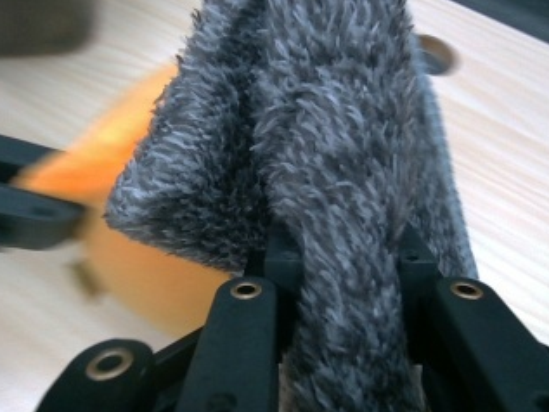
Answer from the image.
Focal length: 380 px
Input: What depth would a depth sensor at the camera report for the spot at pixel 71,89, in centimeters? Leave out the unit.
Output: 28
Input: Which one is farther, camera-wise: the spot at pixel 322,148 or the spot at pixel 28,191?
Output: spot at pixel 28,191
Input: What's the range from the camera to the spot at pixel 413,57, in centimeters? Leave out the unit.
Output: 8
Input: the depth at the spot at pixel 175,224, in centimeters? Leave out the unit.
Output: 8
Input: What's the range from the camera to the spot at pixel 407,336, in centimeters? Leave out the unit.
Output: 7
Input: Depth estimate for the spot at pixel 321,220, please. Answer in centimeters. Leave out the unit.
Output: 8
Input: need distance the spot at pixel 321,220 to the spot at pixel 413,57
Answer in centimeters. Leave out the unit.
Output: 4
